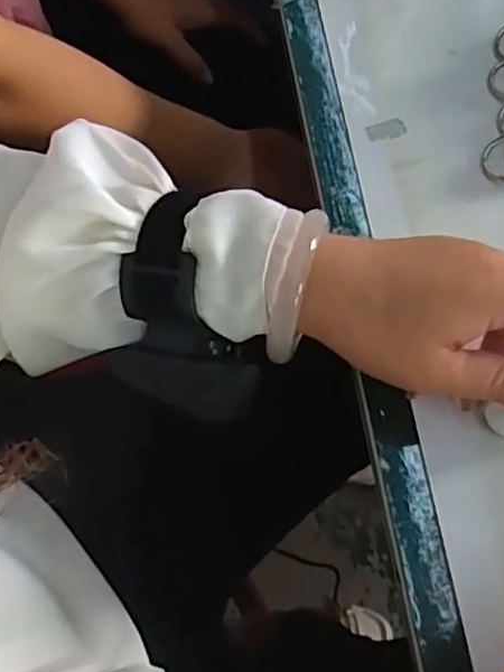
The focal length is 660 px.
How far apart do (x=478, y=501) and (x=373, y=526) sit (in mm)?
725

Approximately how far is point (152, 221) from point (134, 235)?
0.033 feet

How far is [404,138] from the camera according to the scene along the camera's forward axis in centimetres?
37.9

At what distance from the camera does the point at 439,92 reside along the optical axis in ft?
1.27

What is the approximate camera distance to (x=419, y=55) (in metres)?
0.40

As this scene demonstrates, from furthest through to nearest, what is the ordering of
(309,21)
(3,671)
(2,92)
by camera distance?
(309,21)
(2,92)
(3,671)

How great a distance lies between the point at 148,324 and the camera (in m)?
0.32

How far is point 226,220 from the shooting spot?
0.905ft

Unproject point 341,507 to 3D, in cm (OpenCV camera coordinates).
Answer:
(13.6, 25.8, 100.6)

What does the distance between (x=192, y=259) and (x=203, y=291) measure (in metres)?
0.01

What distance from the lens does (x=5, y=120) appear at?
0.38 metres

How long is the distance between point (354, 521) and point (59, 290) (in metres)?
0.80

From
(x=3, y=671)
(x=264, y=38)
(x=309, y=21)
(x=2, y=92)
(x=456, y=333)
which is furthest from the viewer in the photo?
(x=264, y=38)

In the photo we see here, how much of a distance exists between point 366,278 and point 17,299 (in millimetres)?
152

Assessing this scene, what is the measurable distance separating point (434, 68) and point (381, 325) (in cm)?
21.8

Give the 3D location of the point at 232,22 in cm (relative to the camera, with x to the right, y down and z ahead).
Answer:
(-2.1, -33.4, 68.9)

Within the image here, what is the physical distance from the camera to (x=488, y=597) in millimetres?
290

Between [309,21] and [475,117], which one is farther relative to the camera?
[309,21]

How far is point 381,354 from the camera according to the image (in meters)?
0.27

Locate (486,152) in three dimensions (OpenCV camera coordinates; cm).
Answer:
(13.7, -10.7, 36.9)

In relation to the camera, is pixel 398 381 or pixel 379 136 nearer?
pixel 398 381

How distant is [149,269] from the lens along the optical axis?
28.7 cm

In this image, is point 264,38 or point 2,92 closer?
point 2,92
